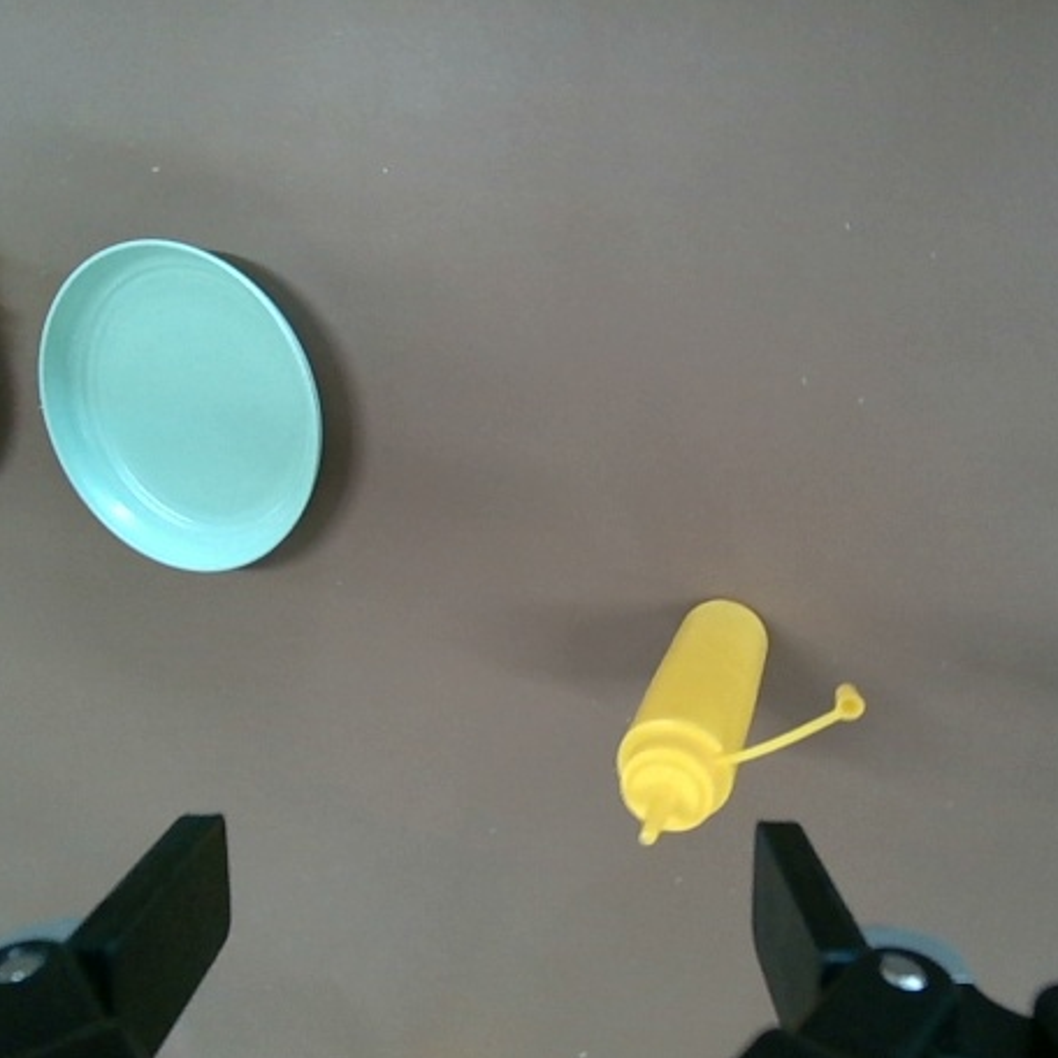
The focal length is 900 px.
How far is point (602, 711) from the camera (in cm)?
52.8
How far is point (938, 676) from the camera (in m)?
0.458
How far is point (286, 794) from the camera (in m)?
0.626
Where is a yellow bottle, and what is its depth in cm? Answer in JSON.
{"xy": [683, 752], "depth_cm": 35.1}
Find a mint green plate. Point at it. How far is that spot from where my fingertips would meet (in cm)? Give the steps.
Where the fingertips would meet: pixel (498, 841), depth ~ 16.4 cm
Mint green plate: pixel (177, 383), depth ~ 54.7 cm
Forward = object depth - fingertip depth = 54.7 - 16.4 = 38.3 cm
Right of the fingertips ~ -22.2 cm
Down from the fingertips ~ -13.9 cm
Total distance = sqrt(forward**2 + right**2 + down**2) = sqrt(38.3**2 + (-22.2)**2 + (-13.9)**2) = 46.4 cm
